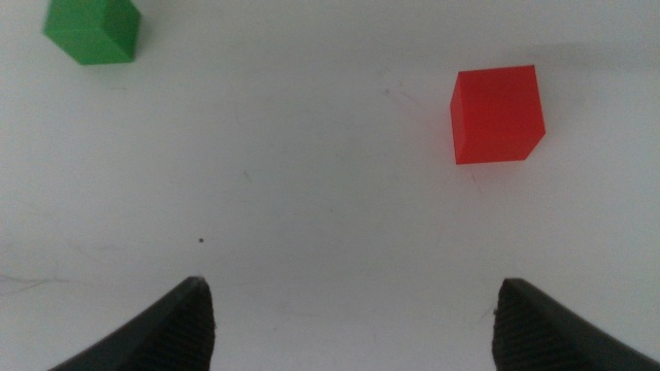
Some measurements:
3D distance between the spot at pixel (x=637, y=332) and the spot at pixel (x=597, y=90) - 17cm.
3D distance between the spot at pixel (x=325, y=284) and the spot at pixel (x=409, y=124) - 14cm.
3D distance between the spot at pixel (x=74, y=60) and the spot at pixel (x=305, y=60) - 20cm.
distance camera to the spot at pixel (x=305, y=60) - 39cm.
the spot at pixel (x=409, y=124) depth - 36cm.
viewer distance to the spot at pixel (x=74, y=60) - 40cm.
the spot at pixel (x=637, y=332) distance to camera - 30cm.
